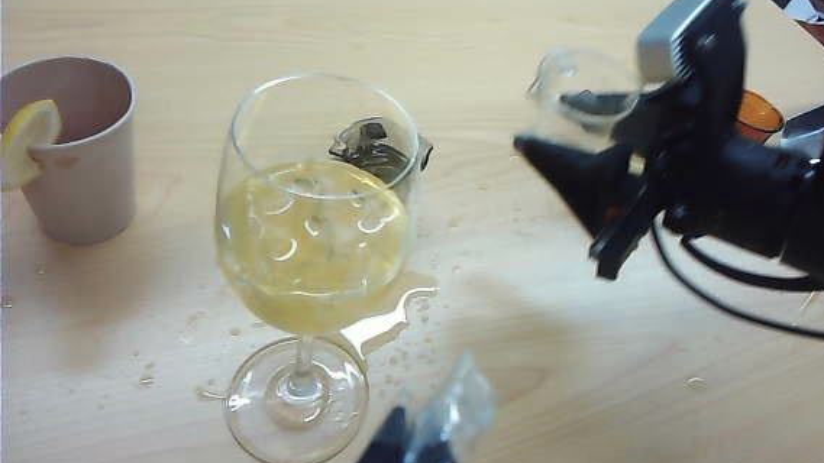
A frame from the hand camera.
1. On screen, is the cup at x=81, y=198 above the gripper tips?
Yes.
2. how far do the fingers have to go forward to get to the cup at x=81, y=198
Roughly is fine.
249 mm.
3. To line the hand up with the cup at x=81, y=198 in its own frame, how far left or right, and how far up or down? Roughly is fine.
Left: 213 mm; down: 113 mm.
